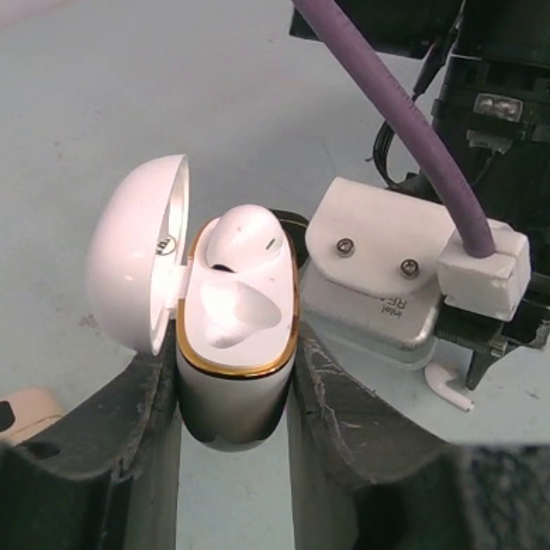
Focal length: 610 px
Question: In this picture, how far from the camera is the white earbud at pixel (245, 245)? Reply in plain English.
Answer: Looks like 0.123m.

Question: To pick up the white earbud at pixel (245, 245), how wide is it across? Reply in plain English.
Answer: About 0.015m across.

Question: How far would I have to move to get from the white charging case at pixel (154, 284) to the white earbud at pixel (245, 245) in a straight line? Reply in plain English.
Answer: Estimated: 0.026m.

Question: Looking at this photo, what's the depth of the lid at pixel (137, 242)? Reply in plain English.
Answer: Its depth is about 0.104m.

